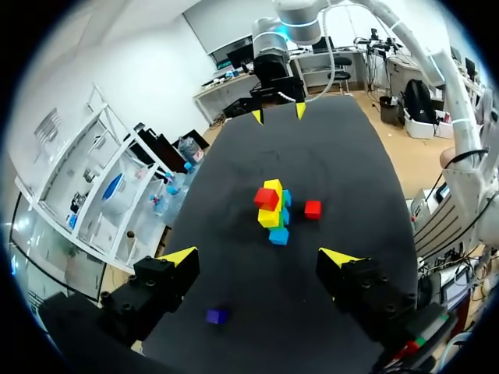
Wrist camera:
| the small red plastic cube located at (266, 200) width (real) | 41 mm. |
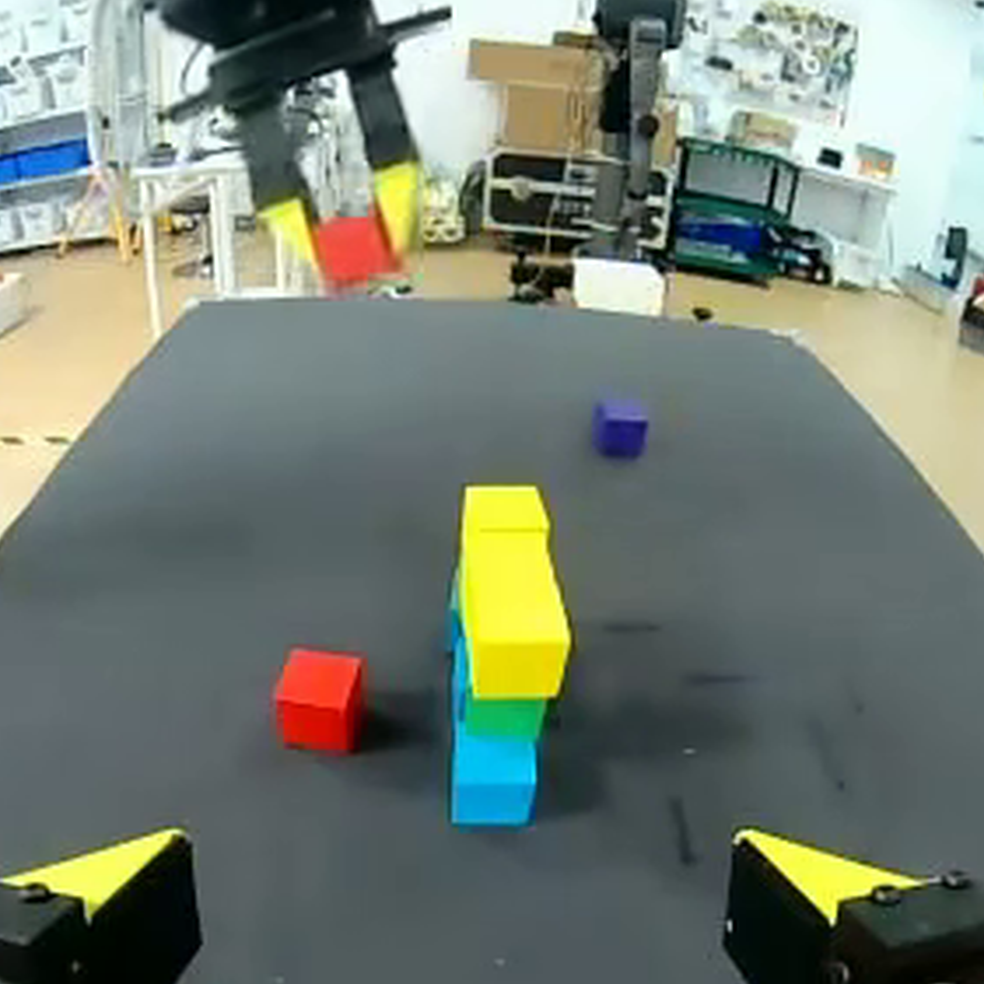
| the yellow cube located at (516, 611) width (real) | 34 mm. |
